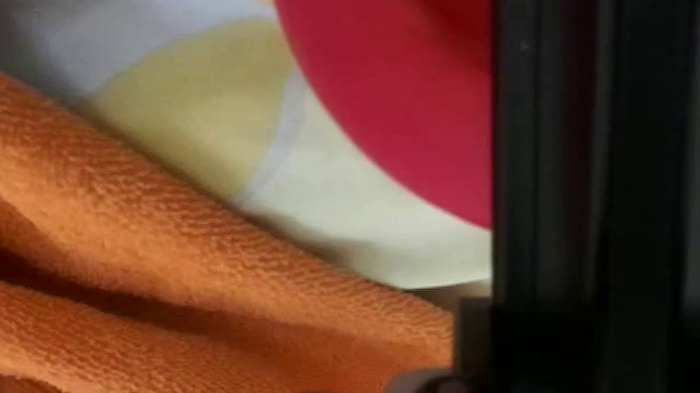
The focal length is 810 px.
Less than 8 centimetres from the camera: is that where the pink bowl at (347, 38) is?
no

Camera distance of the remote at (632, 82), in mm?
About 123 millimetres.

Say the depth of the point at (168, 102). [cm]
Approximately 19.9 centimetres.

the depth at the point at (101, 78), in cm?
Maybe 20.2 centimetres.

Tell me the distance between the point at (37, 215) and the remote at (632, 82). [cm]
Around 14.5 centimetres.

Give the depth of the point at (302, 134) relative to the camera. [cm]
About 19.7 centimetres.

